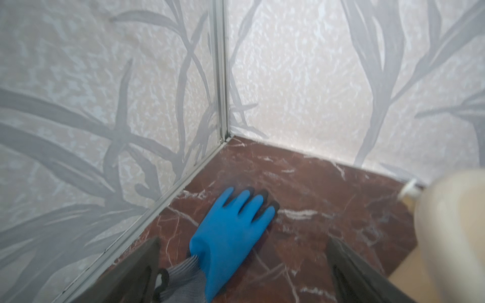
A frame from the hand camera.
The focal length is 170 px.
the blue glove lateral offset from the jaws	Left: 18 mm.
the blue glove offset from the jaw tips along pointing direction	100 mm.
